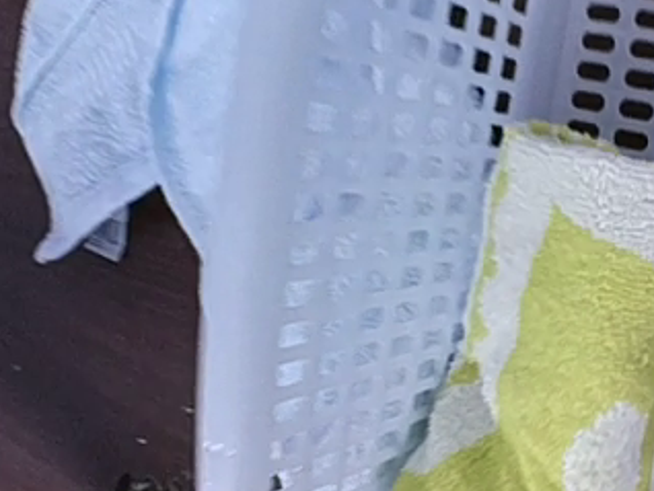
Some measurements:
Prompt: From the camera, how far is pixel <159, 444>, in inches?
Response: 13.8

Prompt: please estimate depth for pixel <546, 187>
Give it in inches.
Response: 6.0

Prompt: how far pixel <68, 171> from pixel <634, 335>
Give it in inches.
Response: 11.1

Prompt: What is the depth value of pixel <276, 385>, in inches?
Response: 6.3

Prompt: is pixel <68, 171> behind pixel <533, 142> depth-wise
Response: yes

